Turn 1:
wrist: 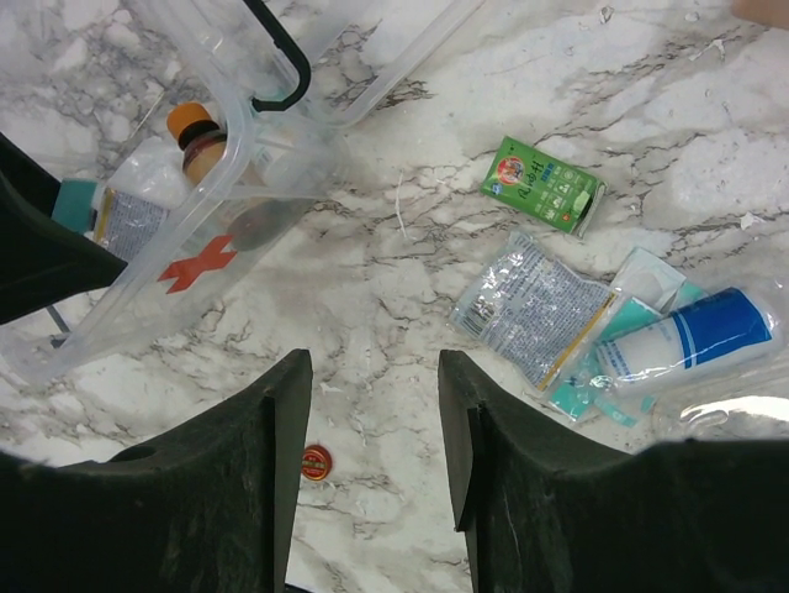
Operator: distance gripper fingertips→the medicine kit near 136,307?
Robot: 19.1 cm
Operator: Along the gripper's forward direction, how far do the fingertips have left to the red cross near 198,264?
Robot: 12.3 cm
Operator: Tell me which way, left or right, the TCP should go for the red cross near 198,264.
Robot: Left
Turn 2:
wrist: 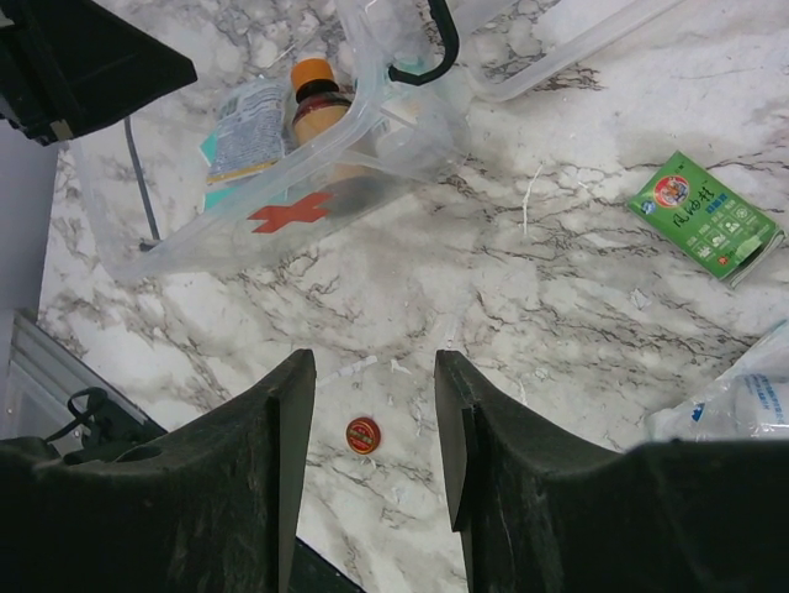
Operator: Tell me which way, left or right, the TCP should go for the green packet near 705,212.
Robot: Right
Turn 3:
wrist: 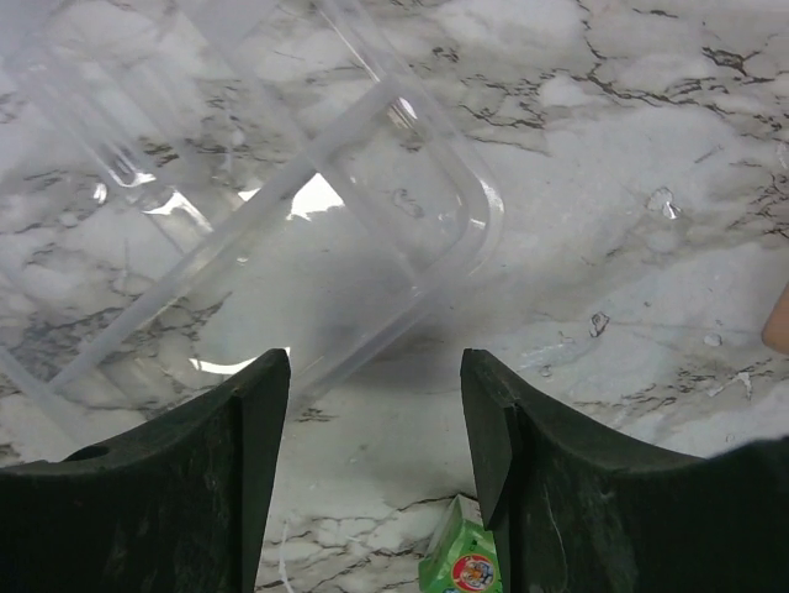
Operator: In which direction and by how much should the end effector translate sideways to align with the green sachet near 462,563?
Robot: Right: 2.9 cm
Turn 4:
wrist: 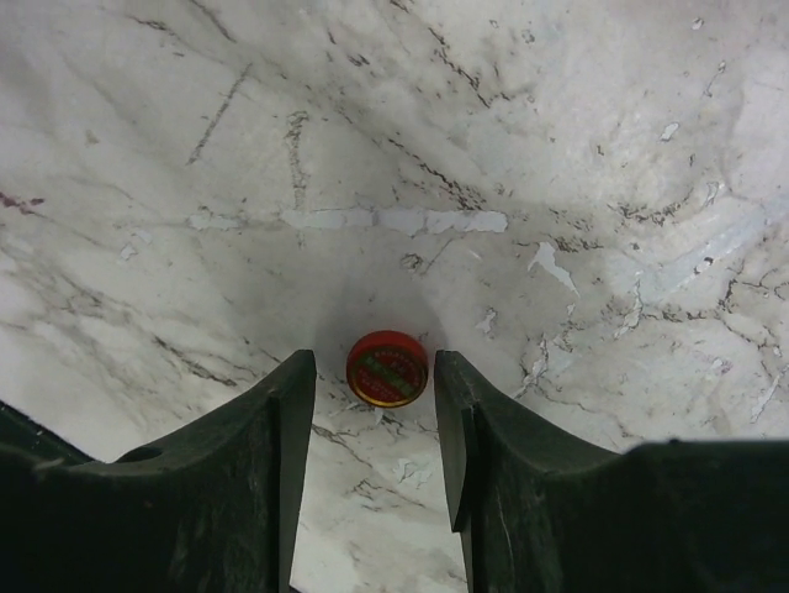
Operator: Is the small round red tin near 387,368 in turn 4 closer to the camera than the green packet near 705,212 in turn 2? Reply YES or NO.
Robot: YES
